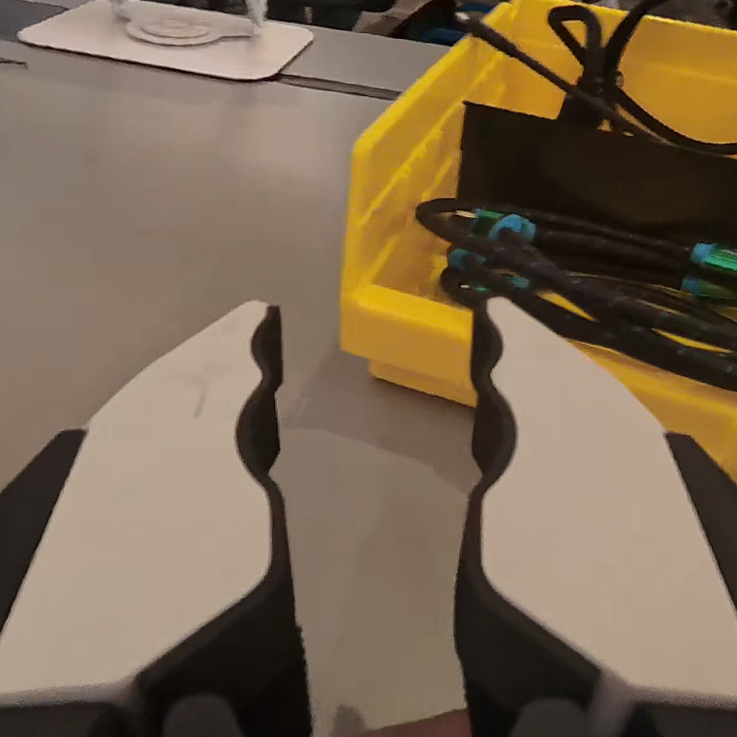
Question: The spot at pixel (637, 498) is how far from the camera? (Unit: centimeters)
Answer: Around 8.2 cm.

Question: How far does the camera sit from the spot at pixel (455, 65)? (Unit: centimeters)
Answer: Around 30.8 cm.

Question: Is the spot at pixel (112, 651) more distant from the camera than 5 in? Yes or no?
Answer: No.

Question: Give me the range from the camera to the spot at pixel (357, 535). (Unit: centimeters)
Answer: Around 22.7 cm.

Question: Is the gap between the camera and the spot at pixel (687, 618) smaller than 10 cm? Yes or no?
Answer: Yes.

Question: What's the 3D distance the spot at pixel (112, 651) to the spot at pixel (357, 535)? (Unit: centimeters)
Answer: Around 16.6 cm.

